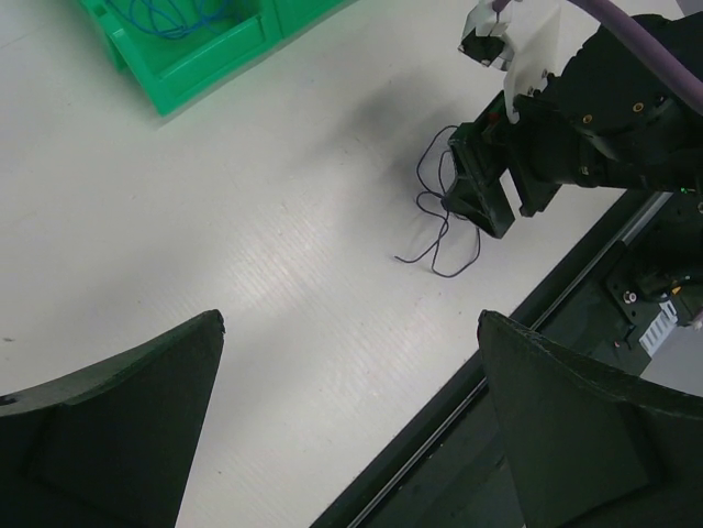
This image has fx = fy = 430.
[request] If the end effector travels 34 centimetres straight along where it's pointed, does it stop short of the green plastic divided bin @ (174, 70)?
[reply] no
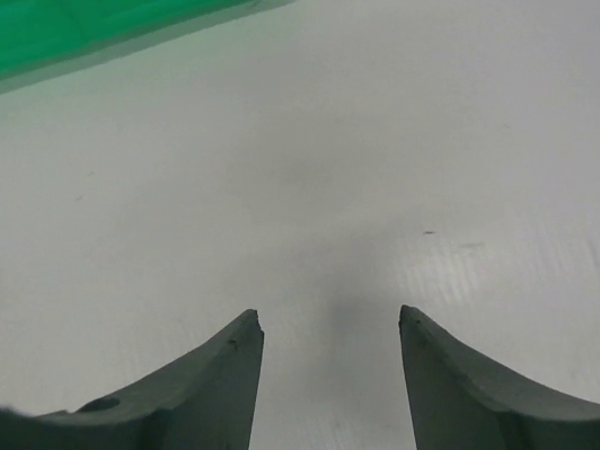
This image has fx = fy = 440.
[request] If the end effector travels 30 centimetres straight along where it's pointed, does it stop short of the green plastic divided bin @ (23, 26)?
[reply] no
